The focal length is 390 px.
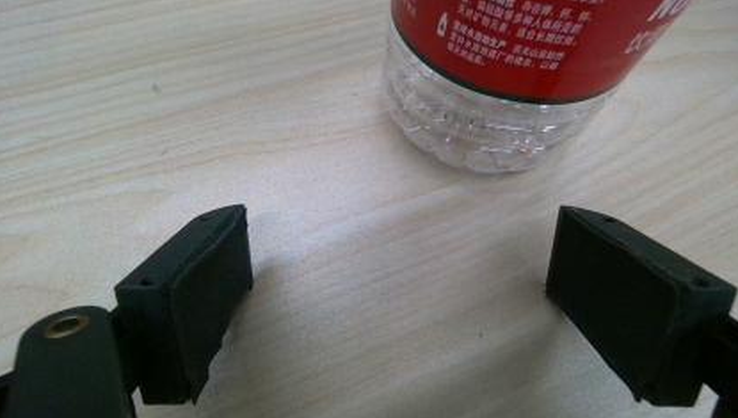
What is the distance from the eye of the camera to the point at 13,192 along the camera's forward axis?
0.115 m

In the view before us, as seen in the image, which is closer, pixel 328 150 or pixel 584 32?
pixel 584 32

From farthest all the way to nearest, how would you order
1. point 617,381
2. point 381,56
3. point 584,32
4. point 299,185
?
point 381,56 > point 299,185 > point 617,381 > point 584,32

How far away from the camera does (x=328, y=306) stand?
0.099 m

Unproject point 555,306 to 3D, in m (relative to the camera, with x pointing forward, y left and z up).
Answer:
(0.100, -0.048, -0.025)

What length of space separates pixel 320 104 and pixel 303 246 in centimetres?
5.3

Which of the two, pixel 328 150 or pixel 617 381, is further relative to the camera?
pixel 328 150

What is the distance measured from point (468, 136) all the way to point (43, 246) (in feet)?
0.394

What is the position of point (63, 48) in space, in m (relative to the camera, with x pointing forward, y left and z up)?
(0.145, 0.116, 0.061)

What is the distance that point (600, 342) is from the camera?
0.075 meters

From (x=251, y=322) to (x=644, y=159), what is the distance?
0.128 meters

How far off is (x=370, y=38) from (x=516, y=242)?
94mm

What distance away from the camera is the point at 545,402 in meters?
0.089

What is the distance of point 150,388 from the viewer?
0.210 ft

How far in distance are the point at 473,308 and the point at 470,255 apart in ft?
0.048

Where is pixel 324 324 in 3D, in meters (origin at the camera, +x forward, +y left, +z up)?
(0.097, 0.011, -0.029)

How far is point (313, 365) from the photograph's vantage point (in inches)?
3.63

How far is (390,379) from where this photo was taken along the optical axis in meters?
0.091

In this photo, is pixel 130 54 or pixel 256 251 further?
pixel 130 54

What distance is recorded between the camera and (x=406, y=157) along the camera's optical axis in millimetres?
121

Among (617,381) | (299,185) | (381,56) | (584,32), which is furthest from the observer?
(381,56)

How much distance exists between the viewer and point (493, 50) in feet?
0.248

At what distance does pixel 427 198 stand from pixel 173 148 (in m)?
0.082
